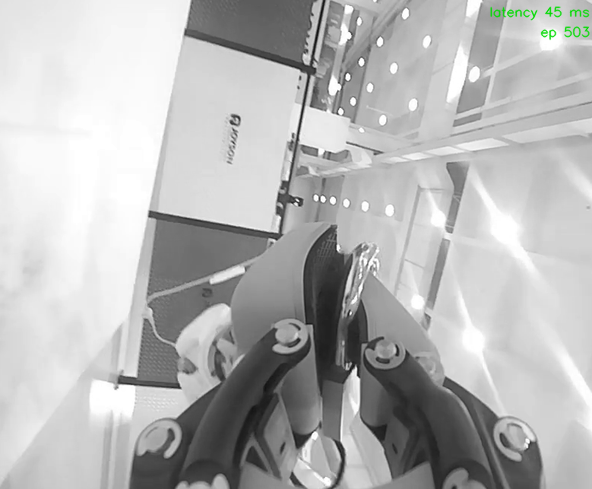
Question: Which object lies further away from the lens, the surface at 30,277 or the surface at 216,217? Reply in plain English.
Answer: Checking the surface at 30,277 against the surface at 216,217, the farther from the camera turns out to be the surface at 216,217.

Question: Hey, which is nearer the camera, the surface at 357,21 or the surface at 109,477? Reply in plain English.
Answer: Between the surface at 357,21 and the surface at 109,477, the one closer to the camera is the surface at 109,477.

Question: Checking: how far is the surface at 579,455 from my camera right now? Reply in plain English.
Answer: The surface at 579,455 has a depth from the camera of 16.6 feet.

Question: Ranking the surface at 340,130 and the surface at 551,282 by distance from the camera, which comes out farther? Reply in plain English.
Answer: Comparing how far the surface at 340,130 and the surface at 551,282 are from the camera, the farther is the surface at 340,130.

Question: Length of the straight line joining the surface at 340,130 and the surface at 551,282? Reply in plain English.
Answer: The surface at 340,130 and the surface at 551,282 sit about 16.4 feet from each other.

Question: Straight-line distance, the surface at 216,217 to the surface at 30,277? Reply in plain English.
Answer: The 3D distance between the surface at 216,217 and the surface at 30,277 comes to 10.2 feet.

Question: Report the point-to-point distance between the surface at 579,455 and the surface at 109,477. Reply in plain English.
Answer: The surface at 579,455 and the surface at 109,477 are 22.1 feet apart.

